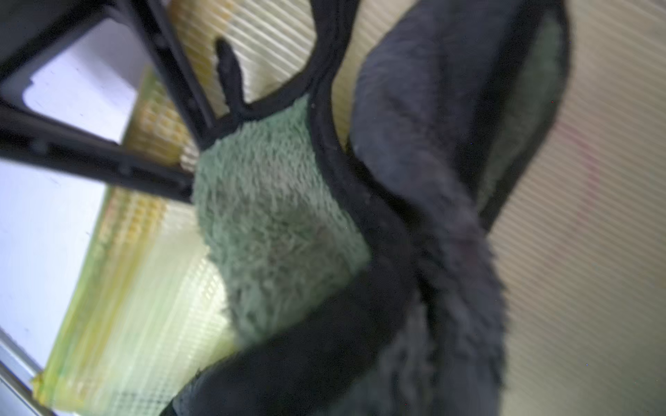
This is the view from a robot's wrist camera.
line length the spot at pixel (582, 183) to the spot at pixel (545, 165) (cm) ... 1.7
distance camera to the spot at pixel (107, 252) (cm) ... 9.3
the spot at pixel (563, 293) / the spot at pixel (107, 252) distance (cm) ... 19.1
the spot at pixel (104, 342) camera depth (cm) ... 9.8
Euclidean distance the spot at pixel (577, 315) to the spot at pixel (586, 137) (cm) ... 7.1
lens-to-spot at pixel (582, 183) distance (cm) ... 9.7
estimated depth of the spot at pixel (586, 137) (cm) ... 9.5
